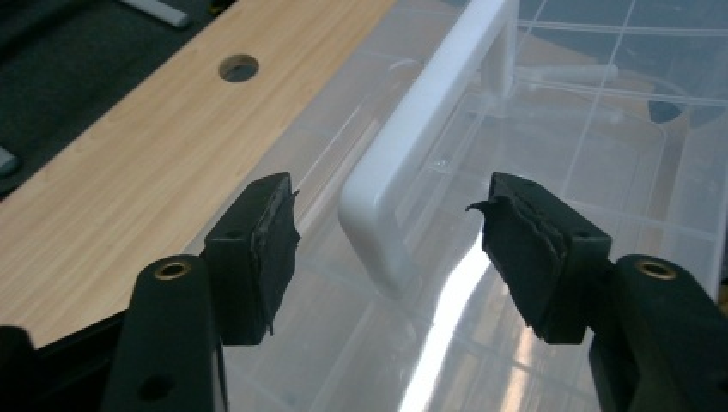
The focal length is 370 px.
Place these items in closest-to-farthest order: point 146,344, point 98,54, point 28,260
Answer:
point 146,344 → point 28,260 → point 98,54

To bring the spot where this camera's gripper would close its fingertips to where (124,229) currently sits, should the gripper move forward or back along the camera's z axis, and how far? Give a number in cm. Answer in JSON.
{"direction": "forward", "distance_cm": 24.7}

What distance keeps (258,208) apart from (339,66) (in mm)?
417

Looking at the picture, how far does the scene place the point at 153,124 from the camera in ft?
1.374

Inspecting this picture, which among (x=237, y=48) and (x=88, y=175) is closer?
(x=88, y=175)

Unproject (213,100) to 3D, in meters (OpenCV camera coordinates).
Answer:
(-0.177, -0.124, 0.436)

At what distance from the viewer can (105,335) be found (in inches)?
2.73

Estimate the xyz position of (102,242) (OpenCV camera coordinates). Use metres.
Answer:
(-0.250, 0.035, 0.353)

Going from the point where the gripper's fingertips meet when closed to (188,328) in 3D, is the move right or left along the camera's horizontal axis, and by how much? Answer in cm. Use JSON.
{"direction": "left", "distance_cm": 3.7}

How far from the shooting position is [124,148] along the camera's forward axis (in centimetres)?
40.3

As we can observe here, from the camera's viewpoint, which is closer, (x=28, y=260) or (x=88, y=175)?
(x=28, y=260)

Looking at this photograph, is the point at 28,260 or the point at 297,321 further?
the point at 28,260

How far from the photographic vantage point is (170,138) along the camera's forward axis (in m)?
0.410

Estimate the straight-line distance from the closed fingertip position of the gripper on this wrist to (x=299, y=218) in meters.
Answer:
0.261

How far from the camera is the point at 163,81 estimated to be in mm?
449

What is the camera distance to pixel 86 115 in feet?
4.060

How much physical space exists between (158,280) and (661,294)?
0.090m

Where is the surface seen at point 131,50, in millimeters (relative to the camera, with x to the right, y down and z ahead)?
(-870, -582, 1380)

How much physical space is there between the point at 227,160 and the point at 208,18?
1376mm

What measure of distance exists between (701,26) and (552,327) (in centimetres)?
33.4

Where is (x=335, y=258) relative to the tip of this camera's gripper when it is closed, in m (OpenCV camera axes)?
(-0.036, 0.040, 0.227)

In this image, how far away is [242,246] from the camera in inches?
2.96

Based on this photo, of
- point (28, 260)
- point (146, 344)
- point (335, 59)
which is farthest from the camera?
point (335, 59)

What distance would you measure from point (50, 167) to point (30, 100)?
4.002ft

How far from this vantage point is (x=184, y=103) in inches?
17.02

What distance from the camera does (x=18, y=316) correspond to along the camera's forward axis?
32.1 centimetres

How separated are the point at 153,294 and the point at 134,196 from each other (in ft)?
1.208
